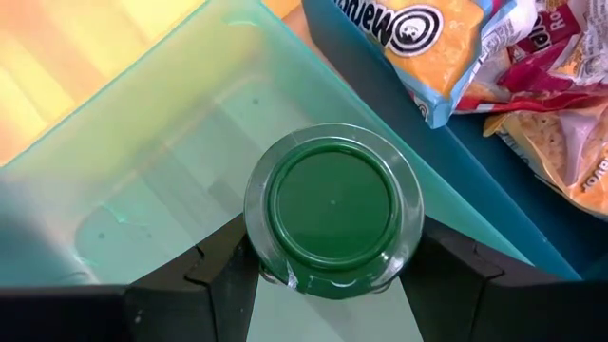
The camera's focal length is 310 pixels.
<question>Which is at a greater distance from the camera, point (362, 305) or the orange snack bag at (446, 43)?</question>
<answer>point (362, 305)</answer>
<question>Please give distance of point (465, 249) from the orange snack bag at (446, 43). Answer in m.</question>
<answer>0.085 meters</answer>
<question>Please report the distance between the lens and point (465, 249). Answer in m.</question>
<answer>0.074 meters</answer>
